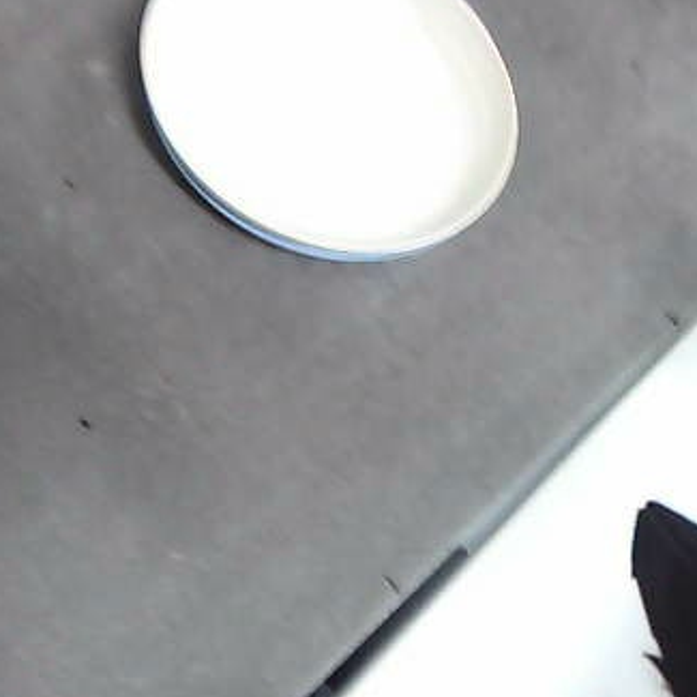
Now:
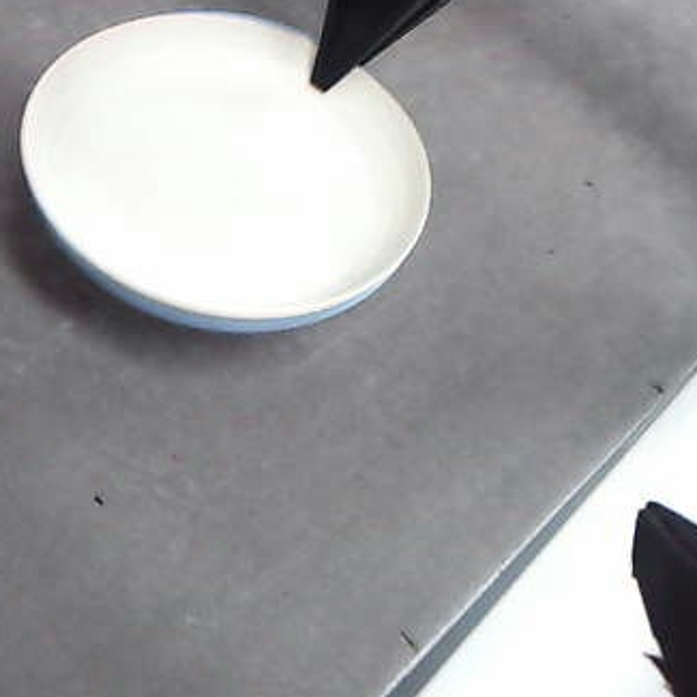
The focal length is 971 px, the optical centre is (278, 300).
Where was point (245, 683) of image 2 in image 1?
[228, 622]
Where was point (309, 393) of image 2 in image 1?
[312, 311]
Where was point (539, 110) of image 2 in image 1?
out of view
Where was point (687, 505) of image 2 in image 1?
[684, 450]
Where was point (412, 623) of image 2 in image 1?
[398, 567]
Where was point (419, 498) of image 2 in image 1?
[416, 433]
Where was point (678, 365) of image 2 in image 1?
out of view
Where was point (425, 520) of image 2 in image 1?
[420, 457]
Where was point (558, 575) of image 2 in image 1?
[546, 520]
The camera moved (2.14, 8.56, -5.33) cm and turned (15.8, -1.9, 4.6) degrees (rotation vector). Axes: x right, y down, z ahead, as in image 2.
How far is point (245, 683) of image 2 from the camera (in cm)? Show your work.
Match in image 1: (228, 622)
Lens distortion: small
With the camera's turn undone = (228, 622) rotated by (-15.8, 1.9, -4.6) degrees = (297, 960)
Shift in y = 960 - 683 = 277 px
Pixels from centre = 960 - 300 = 660 px
Depth = (focal length × move down - pixels from centre × move ahead) / shift = (971 × 8.56 - 660 × (-5.33)) / 277 = (8311.76 - (-3517.8)) / 277 = 11829.56 / 277 = 42.7 cm
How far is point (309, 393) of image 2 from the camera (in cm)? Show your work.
Match in image 1: (312, 311)
Lens distortion: small
With the camera's turn undone = (312, 311) rotated by (-15.8, 1.9, -4.6) degrees = (359, 582)
Shift in y = 582 - 393 = 189 px
Pixels from centre = 582 - 300 = 282 px
Depth = (focal length × move down - pixels from centre × move ahead) / shift = (971 × 8.56 - 282 × (-5.33)) / 189 = (8311.76 - (-1503.06)) / 189 = 9814.82 / 189 = 51.9 cm
